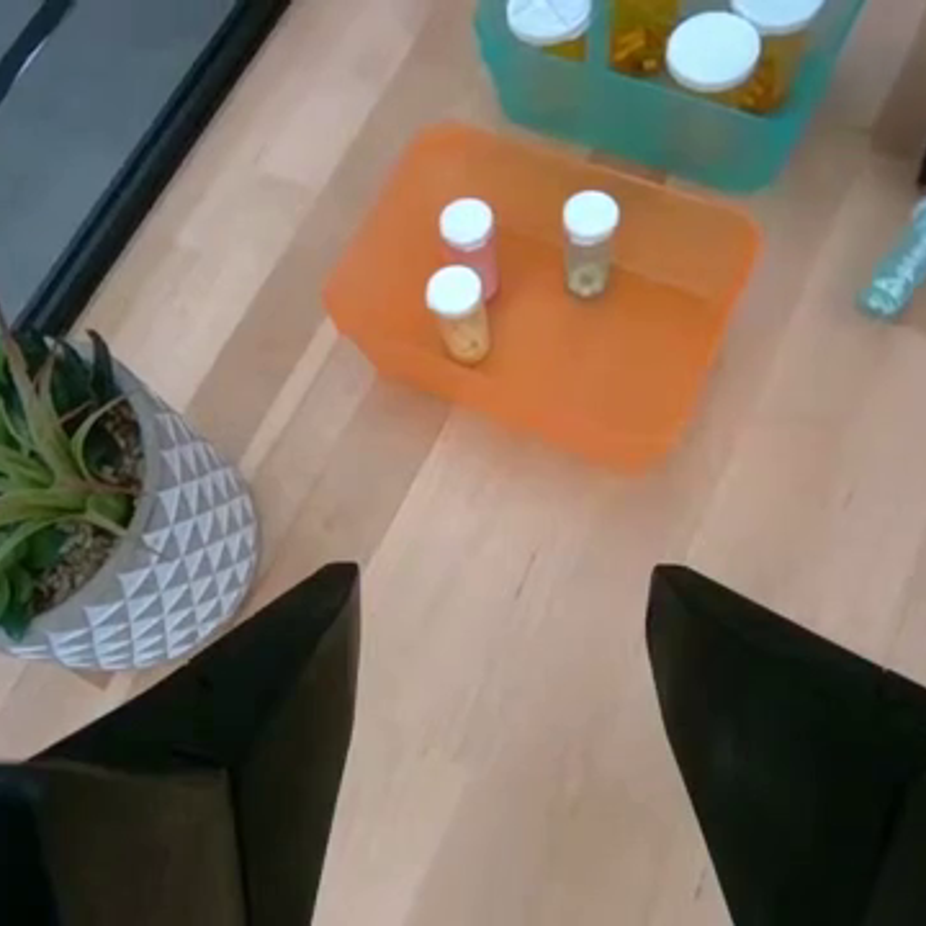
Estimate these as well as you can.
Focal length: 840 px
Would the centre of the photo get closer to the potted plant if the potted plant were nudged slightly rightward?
yes
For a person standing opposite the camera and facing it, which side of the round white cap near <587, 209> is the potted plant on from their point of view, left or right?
right
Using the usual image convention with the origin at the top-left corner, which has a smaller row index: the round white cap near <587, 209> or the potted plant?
the round white cap
